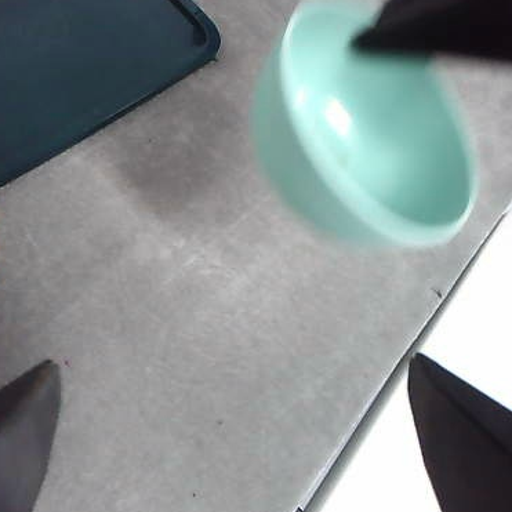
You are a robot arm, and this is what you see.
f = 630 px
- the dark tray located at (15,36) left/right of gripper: left
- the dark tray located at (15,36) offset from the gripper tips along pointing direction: 326 millimetres
